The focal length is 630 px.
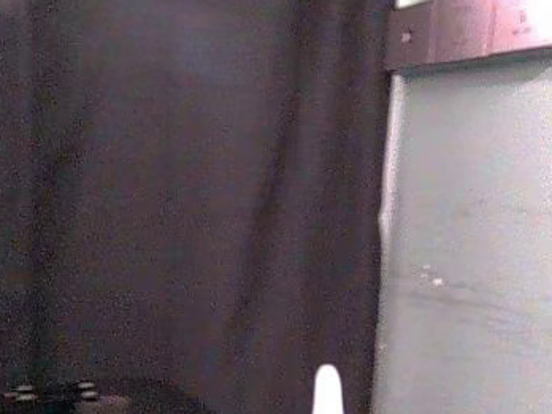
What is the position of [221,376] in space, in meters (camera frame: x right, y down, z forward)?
(-0.079, 0.247, 0.890)

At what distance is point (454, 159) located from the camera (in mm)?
843

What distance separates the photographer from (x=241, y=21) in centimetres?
85.8

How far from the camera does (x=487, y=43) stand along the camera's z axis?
77.3cm

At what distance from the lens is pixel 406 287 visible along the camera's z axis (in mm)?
893

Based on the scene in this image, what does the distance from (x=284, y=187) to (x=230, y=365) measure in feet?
0.880

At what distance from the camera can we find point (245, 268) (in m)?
0.890

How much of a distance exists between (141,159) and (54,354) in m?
0.283

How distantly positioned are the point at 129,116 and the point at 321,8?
12.04 inches

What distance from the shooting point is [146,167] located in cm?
83.5

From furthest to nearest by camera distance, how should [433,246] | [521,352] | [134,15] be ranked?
[433,246], [134,15], [521,352]

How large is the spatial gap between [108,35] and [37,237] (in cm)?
26.5

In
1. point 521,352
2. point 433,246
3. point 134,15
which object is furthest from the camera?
point 433,246

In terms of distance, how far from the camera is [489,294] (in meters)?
0.787

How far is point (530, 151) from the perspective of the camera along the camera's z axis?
75.7 centimetres

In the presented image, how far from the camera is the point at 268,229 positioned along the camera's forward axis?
0.895 meters

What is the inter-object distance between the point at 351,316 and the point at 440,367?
5.66 inches

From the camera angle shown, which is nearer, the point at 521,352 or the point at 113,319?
the point at 521,352

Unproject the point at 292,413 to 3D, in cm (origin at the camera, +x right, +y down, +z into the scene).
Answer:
(2.5, 30.9, 91.2)

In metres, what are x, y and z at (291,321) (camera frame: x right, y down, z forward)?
(0.022, 0.168, 0.905)

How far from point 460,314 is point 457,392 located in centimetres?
10.4

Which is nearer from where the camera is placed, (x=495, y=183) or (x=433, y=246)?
(x=495, y=183)
